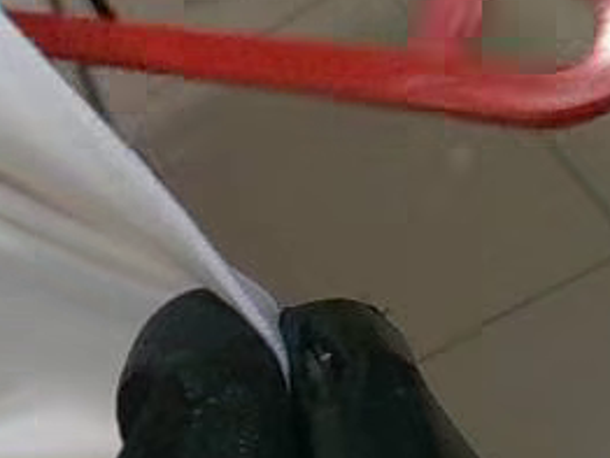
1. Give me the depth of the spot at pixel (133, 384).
7.9 cm from the camera.
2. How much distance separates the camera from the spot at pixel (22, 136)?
Roughly 9.8 cm from the viewpoint.
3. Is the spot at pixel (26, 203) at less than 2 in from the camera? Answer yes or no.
No
